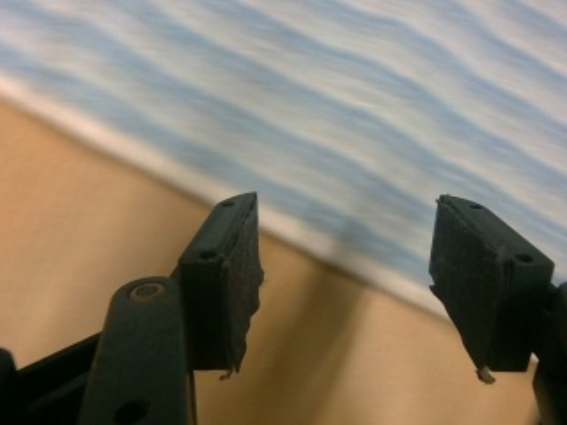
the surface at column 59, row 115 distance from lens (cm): 16.2
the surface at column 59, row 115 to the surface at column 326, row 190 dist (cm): 11.3
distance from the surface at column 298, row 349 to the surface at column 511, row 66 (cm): 15.6
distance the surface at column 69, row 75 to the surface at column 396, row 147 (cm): 13.9
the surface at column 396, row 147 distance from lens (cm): 16.4
